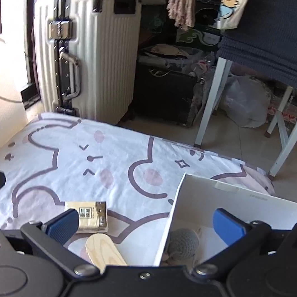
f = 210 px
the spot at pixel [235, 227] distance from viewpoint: 0.092 m
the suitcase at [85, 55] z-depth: 0.488 m
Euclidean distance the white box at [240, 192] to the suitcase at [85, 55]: 0.478 m
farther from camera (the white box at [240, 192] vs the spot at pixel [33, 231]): the white box at [240, 192]
